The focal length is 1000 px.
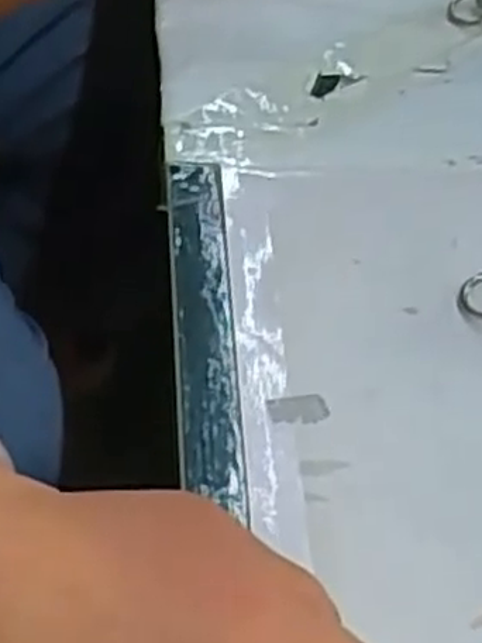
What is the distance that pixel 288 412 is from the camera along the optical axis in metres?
0.392

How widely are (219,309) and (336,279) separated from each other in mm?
57

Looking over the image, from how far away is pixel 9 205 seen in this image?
0.898m

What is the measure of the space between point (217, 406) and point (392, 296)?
0.329 feet

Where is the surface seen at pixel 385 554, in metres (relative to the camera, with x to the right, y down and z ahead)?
(0.051, 0.083, 0.359)

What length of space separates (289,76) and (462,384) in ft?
0.678

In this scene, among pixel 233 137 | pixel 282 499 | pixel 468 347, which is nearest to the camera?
pixel 282 499

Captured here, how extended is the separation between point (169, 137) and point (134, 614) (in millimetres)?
297

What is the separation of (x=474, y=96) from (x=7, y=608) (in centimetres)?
40.7

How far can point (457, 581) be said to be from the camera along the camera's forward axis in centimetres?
35.6

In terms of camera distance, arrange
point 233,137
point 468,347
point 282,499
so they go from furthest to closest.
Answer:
point 233,137 → point 468,347 → point 282,499

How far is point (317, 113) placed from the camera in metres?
0.522

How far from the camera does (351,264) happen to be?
453 mm

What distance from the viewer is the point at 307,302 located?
434mm

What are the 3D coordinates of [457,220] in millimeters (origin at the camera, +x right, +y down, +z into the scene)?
(103, -48, 482)

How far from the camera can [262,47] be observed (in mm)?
549

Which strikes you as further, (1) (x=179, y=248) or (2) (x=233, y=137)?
(2) (x=233, y=137)

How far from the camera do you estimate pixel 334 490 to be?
0.374 m

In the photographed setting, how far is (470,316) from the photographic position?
1.432ft

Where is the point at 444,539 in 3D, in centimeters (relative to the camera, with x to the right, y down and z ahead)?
(7.3, 7.8, 36.6)

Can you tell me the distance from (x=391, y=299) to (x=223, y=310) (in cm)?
7.5

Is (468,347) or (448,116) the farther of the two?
(448,116)
